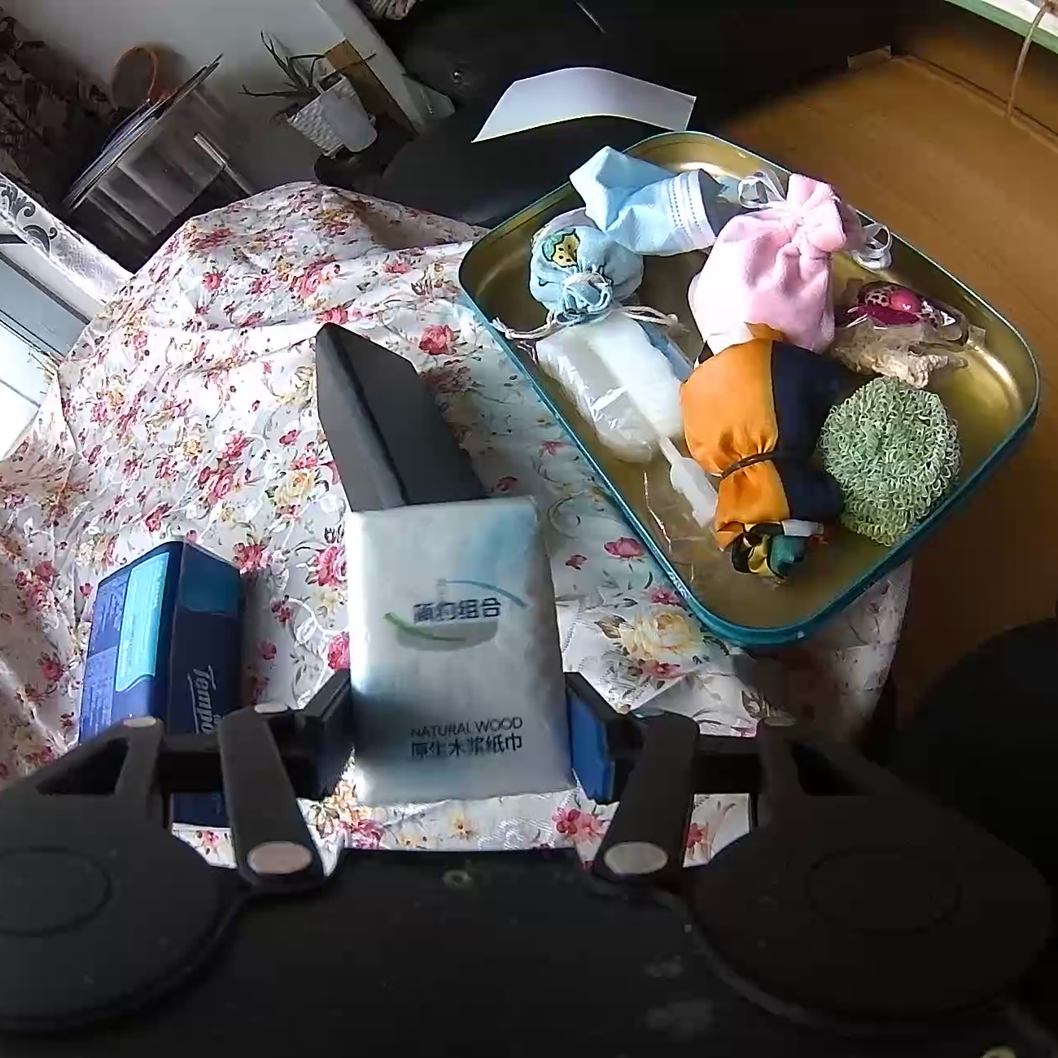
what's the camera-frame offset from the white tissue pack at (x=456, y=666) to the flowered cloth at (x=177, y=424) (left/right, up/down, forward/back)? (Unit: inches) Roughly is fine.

Left 9 in; up 5 in; forward 13 in.

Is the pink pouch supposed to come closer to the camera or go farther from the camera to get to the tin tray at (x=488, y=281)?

Farther.

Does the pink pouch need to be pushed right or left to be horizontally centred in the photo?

Left.

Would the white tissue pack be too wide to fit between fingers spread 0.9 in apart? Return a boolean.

True

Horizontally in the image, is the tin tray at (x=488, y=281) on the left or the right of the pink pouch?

Left.

